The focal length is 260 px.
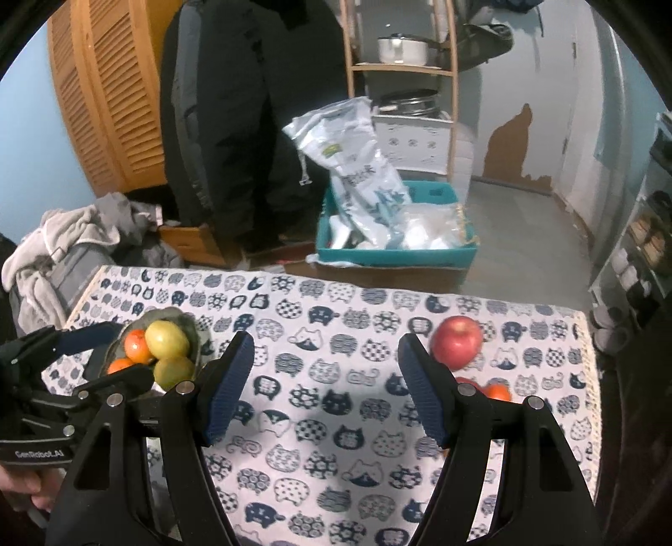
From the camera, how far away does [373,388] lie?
319 mm

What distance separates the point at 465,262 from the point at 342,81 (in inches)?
22.04

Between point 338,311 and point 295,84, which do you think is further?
point 295,84

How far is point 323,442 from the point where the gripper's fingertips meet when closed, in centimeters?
22.8

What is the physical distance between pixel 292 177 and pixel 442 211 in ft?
1.21

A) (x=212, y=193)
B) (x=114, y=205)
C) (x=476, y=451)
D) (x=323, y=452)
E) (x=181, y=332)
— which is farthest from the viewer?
(x=114, y=205)

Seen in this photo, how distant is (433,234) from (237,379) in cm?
52.4

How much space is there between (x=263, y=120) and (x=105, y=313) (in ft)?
1.97

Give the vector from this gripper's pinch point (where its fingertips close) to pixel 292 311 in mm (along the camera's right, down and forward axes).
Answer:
(-52, 25, 273)

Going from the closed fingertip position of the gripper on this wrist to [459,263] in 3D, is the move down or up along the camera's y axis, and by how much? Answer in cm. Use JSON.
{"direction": "up", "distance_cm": 5.4}

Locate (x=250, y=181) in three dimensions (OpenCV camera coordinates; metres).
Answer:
(-0.187, -0.226, 0.604)

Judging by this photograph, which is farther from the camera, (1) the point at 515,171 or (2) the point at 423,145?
(1) the point at 515,171

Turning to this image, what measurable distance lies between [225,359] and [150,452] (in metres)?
0.35

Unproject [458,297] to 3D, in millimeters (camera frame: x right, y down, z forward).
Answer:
(210, 40, 368)

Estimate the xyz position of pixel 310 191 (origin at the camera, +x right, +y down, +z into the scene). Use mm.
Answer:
(-36, -200, 627)

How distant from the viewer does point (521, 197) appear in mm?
1207

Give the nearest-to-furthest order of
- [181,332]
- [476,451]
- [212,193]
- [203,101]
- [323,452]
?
1. [476,451]
2. [323,452]
3. [181,332]
4. [203,101]
5. [212,193]

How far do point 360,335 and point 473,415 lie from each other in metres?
0.32

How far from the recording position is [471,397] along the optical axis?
0.220 ft

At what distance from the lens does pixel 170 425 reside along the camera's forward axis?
5.5cm

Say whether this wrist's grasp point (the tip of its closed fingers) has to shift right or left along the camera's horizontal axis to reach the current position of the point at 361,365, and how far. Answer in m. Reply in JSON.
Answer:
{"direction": "right", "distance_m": 0.050}

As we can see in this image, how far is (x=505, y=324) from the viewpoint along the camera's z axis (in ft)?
1.06

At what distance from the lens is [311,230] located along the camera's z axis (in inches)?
31.78

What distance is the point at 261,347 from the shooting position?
355 mm

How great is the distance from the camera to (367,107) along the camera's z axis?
516 mm

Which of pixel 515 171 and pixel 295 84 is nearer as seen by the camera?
pixel 295 84

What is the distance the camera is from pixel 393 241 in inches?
21.72
